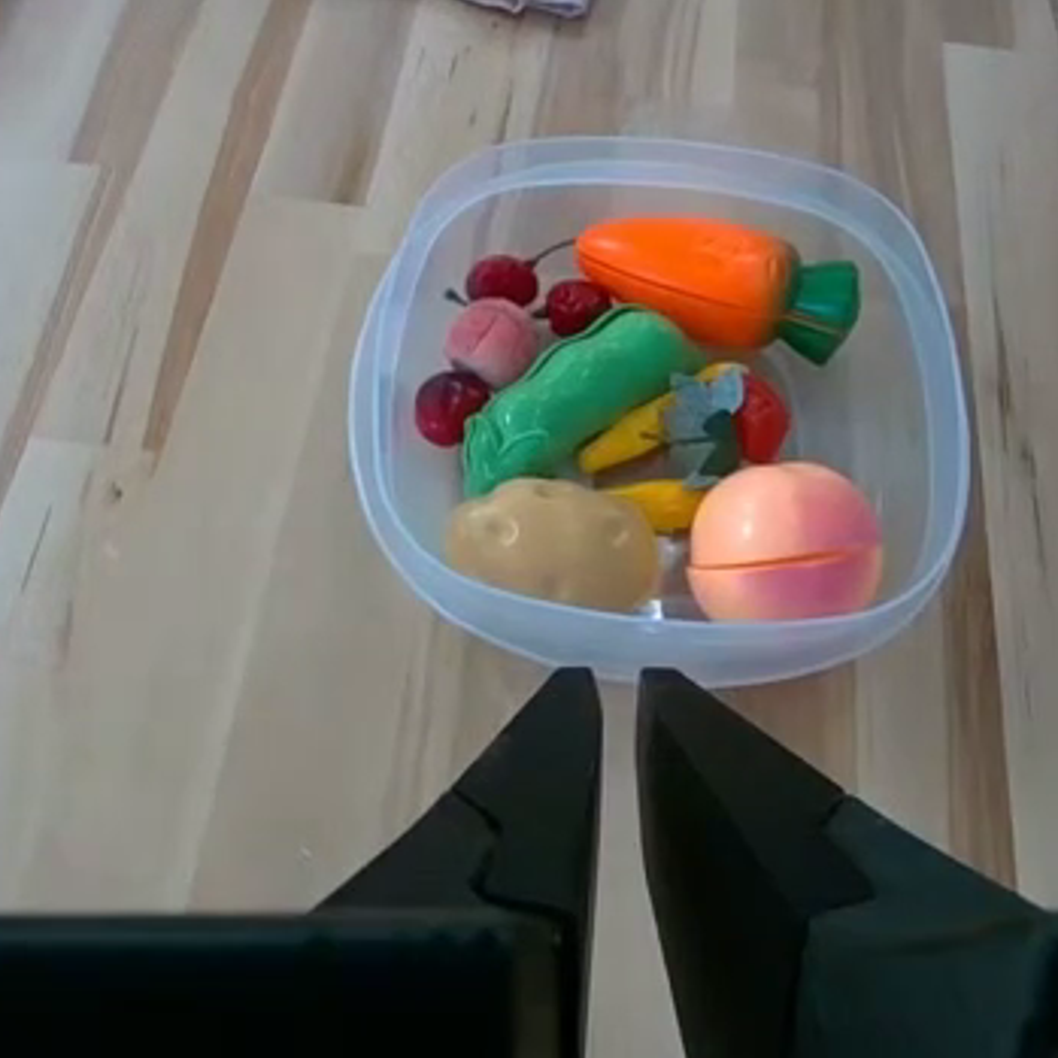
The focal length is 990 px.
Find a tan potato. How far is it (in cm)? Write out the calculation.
Location: (553, 541)
Edges: (454, 520), (659, 561)
Span in pixels = √((659 − 454)² + (561 − 520)²) = 209 px
True span ≈ 6.1 cm
Distance from the camera = focal length × true span ÷ span in pixels = 990 × 6.1 ÷ 209 = 28.9 cm
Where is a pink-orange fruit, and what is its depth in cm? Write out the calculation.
Location: (786, 541)
Edges: (689, 541), (880, 541)
Span in pixels = 880 − 689 = 191 px
True span ≈ 5.3 cm
Distance from the camera = focal length × true span ÷ span in pixels = 990 × 5.3 ÷ 191 = 27.5 cm
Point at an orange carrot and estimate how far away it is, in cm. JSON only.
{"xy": [689, 277], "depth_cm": 30.5}
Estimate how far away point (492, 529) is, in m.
0.27
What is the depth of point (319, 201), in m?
0.37
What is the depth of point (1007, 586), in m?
0.31
